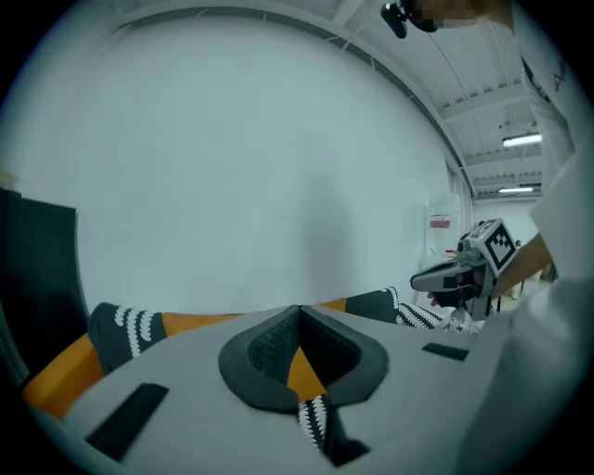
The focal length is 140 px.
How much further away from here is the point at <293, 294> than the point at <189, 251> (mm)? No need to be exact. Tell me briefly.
Around 141 mm, I think.

